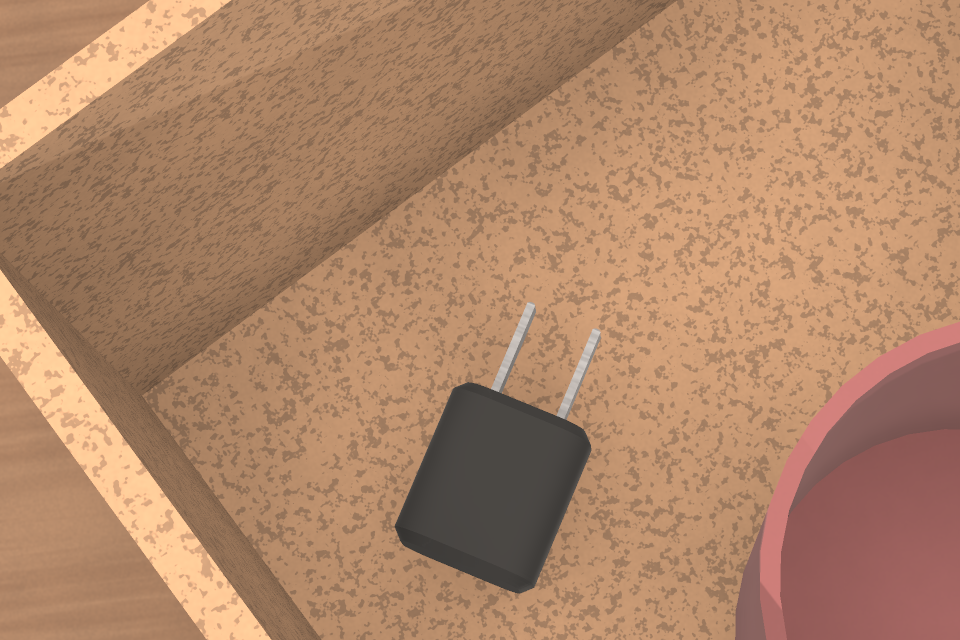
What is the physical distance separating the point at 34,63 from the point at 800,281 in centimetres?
15.0

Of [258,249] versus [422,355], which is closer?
[258,249]

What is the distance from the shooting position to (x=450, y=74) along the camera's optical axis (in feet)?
1.731

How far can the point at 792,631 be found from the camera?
0.564m

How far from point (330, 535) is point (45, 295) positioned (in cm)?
10.9

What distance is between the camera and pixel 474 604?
57.1cm

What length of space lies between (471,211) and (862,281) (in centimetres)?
7.3

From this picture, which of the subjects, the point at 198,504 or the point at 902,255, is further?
the point at 902,255

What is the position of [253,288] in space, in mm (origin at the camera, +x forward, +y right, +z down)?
(566, -41, -6)

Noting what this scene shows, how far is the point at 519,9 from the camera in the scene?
0.521 meters

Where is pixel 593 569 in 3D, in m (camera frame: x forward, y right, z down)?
(0.571, 0.021, 0.045)

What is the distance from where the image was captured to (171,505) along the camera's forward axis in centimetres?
40.8

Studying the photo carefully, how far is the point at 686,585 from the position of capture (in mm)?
570

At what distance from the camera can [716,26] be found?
1.930 ft

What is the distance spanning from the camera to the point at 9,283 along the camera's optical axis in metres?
0.414

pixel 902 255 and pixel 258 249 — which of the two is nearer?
pixel 258 249

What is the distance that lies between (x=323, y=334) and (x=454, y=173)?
0.039 metres

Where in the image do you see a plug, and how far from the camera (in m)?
(497, 478), 0.554 m
